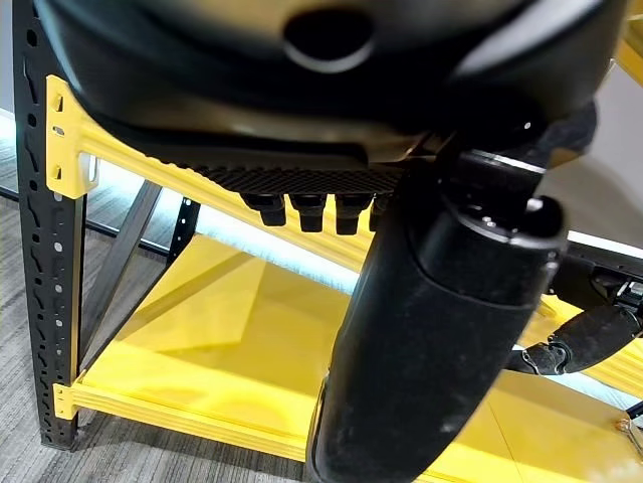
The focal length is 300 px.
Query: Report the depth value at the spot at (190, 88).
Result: around 0.05 m
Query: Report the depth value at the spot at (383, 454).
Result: around 0.08 m
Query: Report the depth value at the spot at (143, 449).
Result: around 0.51 m
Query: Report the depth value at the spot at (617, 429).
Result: around 0.90 m
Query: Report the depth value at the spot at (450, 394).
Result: around 0.07 m
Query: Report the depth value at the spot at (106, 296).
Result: around 0.45 m
